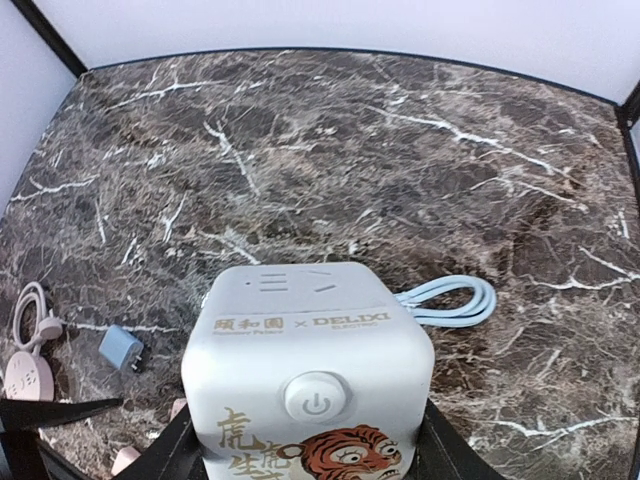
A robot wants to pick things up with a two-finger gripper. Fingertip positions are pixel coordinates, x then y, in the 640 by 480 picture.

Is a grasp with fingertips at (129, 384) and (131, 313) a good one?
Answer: Yes

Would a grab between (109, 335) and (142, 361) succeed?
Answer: Yes

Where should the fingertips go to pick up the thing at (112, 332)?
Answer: [[128, 313], [131, 383]]

